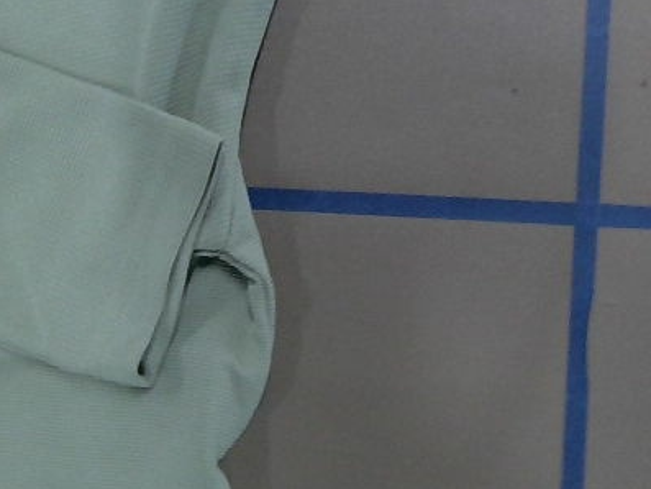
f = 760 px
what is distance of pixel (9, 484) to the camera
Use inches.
13.6 inches.
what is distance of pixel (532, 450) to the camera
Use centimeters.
31.6 centimeters.
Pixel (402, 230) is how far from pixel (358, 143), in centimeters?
4.2 centimeters.
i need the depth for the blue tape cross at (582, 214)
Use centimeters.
31.4 centimeters.
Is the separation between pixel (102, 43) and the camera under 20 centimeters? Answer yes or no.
No.
